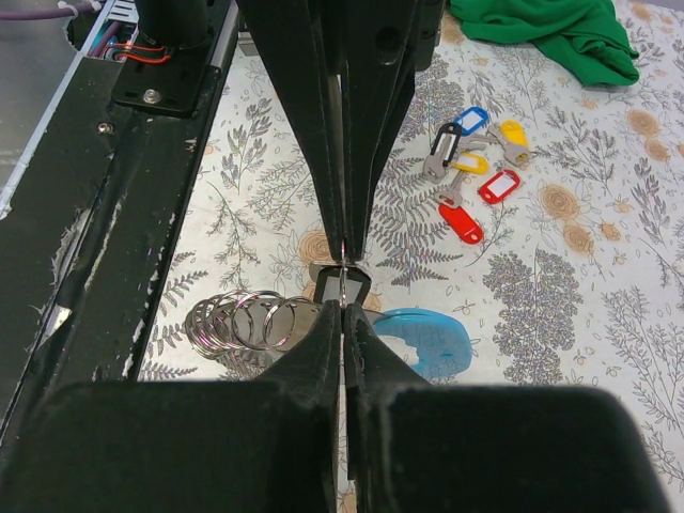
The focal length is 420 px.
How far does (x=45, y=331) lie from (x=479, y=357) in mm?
309

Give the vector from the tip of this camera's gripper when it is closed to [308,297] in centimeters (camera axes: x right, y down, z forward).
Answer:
(-2.8, 0.9, 17.1)

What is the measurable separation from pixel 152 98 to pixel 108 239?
0.139 meters

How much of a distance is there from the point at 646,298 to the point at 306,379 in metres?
0.399

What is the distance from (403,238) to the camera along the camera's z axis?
0.356 m

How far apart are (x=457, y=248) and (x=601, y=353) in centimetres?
14.3

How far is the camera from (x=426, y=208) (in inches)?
14.68

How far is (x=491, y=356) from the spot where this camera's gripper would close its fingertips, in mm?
214

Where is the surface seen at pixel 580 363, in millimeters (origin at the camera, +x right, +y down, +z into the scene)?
(188, 82, 332)

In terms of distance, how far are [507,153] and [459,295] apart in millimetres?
168

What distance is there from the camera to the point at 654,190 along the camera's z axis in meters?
0.429

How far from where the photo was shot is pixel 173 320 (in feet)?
0.976

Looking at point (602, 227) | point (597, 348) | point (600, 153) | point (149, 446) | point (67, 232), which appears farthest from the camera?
point (600, 153)

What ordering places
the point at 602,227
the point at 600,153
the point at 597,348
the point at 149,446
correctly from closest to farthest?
the point at 149,446 → the point at 597,348 → the point at 602,227 → the point at 600,153

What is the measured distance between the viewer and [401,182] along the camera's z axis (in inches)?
15.03

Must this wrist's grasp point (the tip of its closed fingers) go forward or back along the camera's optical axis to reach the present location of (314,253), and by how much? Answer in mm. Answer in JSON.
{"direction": "forward", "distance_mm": 188}

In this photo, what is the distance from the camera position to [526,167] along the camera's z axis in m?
0.414

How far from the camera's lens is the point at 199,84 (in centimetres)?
38.4

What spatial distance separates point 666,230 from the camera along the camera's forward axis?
40.8 centimetres

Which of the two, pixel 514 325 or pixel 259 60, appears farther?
pixel 259 60

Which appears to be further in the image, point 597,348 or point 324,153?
point 597,348

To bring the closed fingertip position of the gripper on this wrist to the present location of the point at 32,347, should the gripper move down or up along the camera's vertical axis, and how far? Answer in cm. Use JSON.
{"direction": "down", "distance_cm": 3.8}

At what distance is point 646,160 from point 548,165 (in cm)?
12.2

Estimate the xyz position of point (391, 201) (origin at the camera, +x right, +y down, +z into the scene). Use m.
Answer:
(0.041, -0.053, 0.371)

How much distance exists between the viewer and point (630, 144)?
0.453m

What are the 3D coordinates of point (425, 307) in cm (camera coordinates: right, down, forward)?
(6.4, 3.6, 33.3)
